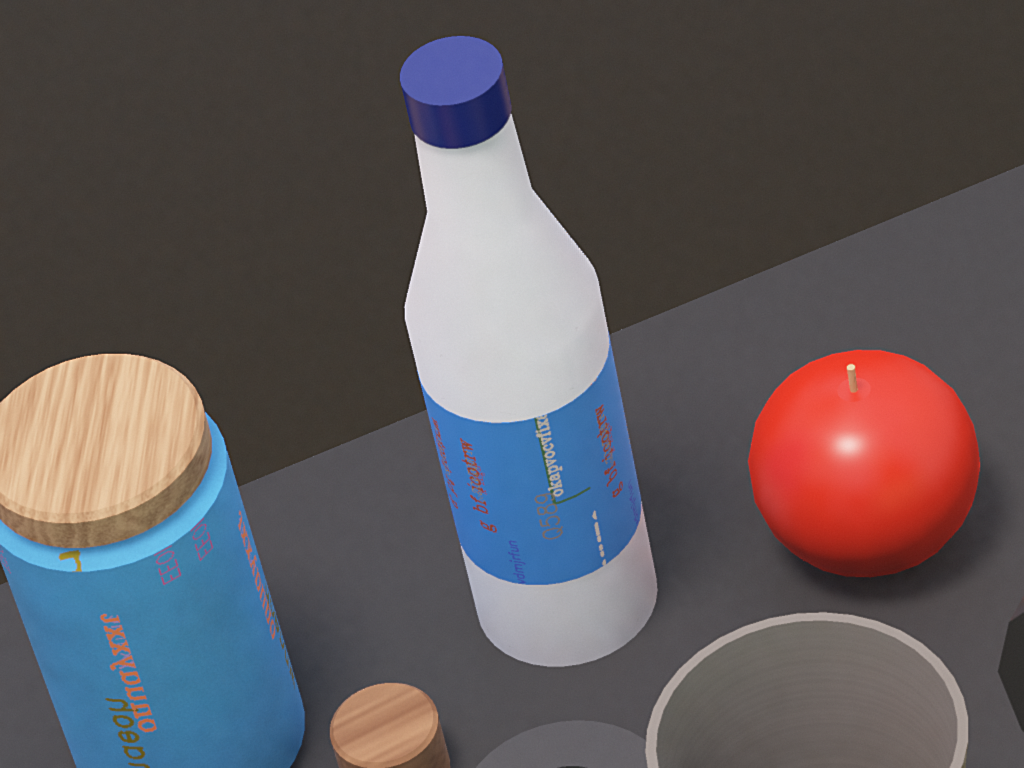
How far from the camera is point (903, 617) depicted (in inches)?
50.50

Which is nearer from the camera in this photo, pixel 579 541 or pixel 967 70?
pixel 579 541

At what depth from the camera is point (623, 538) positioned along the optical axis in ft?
4.152

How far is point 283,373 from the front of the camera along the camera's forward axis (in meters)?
1.850

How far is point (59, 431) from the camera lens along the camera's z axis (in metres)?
1.188

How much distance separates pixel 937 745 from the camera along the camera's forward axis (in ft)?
3.788

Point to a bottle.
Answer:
[519, 380]

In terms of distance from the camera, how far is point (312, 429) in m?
1.880

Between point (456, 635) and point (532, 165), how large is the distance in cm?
55.3

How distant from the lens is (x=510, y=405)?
47.43 inches

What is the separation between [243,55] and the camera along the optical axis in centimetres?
172.2

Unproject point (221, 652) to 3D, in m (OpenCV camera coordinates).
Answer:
(-0.089, 0.082, 1.216)

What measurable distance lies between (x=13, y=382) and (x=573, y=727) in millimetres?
603

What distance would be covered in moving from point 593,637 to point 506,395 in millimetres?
116

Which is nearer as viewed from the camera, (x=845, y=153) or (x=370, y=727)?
(x=370, y=727)

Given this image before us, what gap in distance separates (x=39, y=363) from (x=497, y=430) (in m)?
0.611

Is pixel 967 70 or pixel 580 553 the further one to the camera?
pixel 967 70

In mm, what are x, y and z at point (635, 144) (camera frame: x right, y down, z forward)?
(57, -111, 1846)
